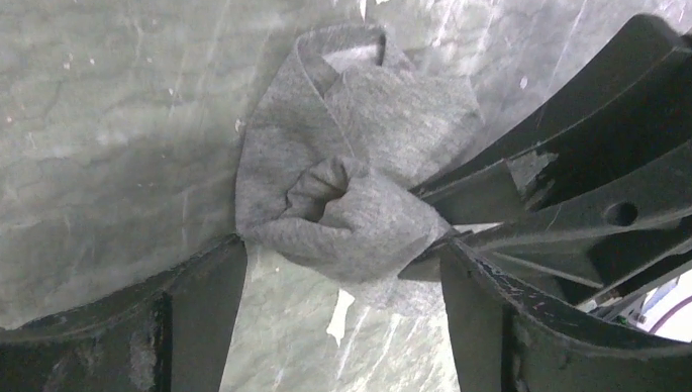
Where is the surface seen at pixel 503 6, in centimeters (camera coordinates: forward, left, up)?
(20.4, -7.5, 9.0)

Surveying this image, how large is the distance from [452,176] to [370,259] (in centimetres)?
5.0

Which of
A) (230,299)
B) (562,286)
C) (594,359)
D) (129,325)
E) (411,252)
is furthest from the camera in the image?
(562,286)

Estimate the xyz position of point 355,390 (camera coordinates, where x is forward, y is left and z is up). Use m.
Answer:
(0.225, -0.005, -0.100)

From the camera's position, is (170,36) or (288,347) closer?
(170,36)

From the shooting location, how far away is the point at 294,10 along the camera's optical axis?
5.54 inches

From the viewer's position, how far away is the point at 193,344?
10.4 centimetres

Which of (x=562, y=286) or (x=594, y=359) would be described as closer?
(x=594, y=359)

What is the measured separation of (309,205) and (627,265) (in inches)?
4.74

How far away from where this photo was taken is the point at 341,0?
0.493 feet

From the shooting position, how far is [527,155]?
0.544 ft

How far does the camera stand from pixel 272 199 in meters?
0.154

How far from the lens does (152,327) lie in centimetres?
8.3

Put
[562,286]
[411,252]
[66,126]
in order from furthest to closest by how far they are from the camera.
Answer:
[562,286] → [411,252] → [66,126]

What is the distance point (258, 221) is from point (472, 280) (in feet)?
0.256

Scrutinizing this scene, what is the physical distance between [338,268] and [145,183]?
6.8cm

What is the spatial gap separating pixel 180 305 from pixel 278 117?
73 millimetres

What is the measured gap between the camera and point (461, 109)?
0.616 feet

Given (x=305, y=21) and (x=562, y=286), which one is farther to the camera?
(x=562, y=286)

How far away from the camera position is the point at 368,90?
6.42 inches

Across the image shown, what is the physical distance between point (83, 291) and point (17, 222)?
2.7 cm

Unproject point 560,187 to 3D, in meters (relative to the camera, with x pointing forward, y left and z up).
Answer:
(0.188, -0.094, 0.004)

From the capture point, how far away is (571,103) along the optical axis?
0.159m
